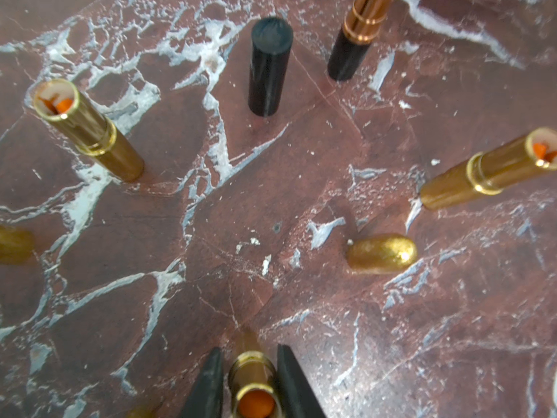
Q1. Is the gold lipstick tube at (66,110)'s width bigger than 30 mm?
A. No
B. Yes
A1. A

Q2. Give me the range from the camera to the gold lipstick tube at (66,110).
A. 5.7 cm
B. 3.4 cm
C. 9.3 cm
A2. C

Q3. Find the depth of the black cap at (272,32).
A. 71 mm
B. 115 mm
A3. B

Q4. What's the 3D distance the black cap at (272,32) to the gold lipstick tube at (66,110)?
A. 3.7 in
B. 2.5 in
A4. A

